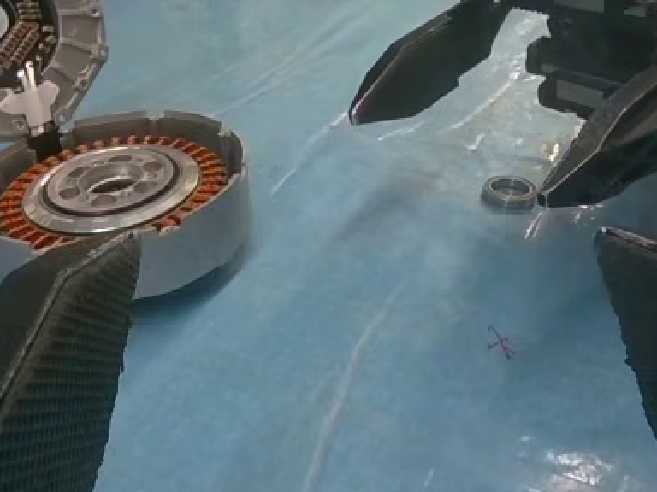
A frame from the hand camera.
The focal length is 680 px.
Q1. Estimate how far from the lens the spot at pixel (233, 386) is.
A1. About 196 millimeters.

Q2. Quick one: depth of the spot at pixel (478, 106)?
A2. About 345 millimeters.

Q3. Say how far the spot at pixel (500, 480) is from the spot at pixel (459, 333).
A3. About 51 millimeters.

Q4. Seen from the camera, which is farther off, the spot at pixel (459, 333) or the spot at pixel (156, 135)?
A4. The spot at pixel (156, 135).

Q5. Is the spot at pixel (69, 315) further away from the camera than the spot at pixel (500, 480)? Return a boolean.
A5. False

Q6. Where along the depth axis is the spot at pixel (0, 299), counting from the camera?
A6. About 75 millimeters.

Q7. Distance, the spot at pixel (156, 135) to the spot at pixel (0, 299)?
A7. About 188 millimeters.

